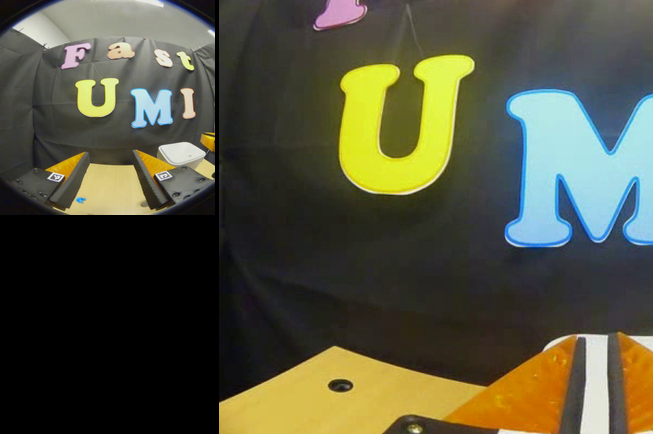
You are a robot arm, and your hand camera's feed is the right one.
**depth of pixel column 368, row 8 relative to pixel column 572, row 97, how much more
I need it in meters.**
0.133m

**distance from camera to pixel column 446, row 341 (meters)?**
0.650m

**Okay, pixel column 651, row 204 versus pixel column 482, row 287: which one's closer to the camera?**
pixel column 651, row 204

